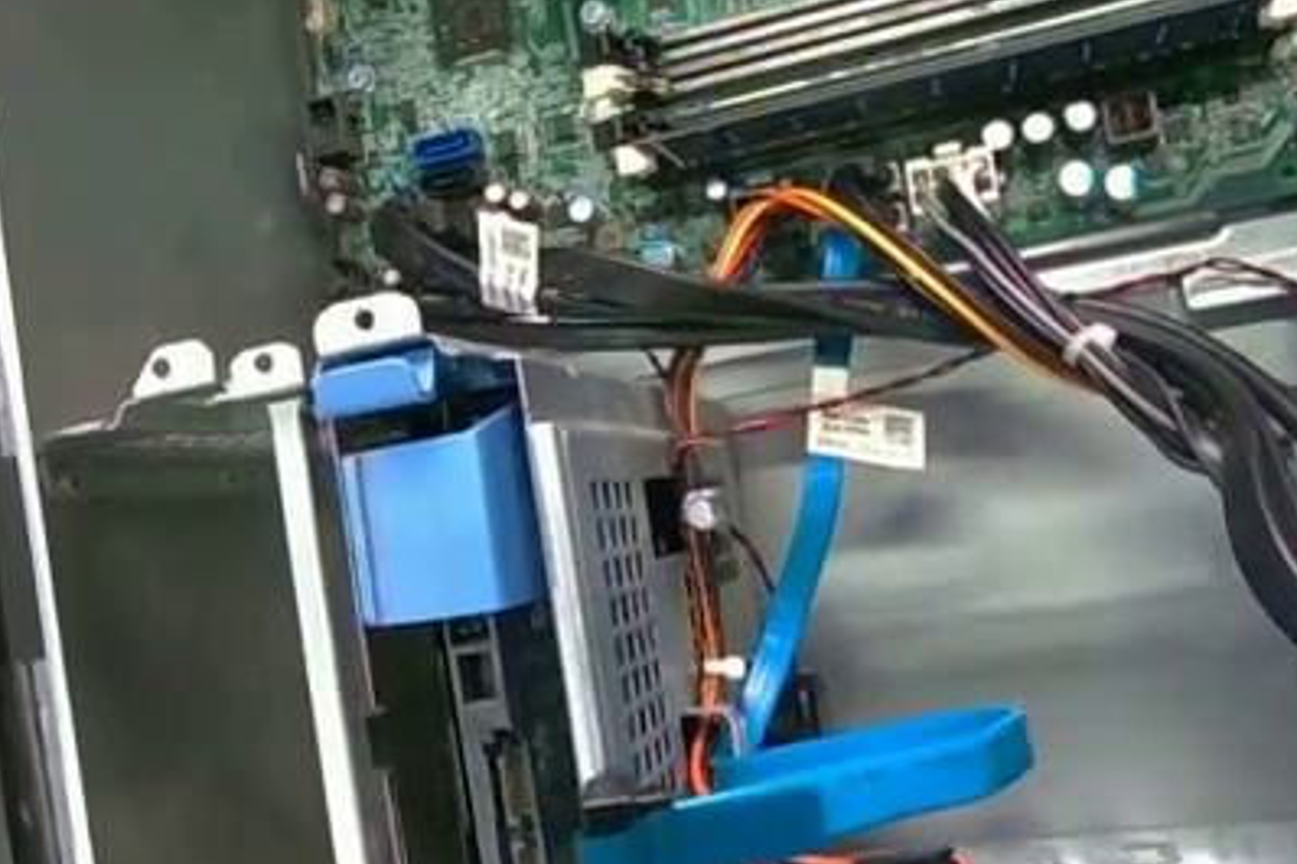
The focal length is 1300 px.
Question: If air were blown at the blue plastic latch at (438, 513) from the photo's middle outward, which way would the blue plastic latch be pushed, left or right?
Answer: left

Question: Would a gripper entering from the right border of the photo reach the blue plastic latch sooner than one entering from the left border?
Answer: no

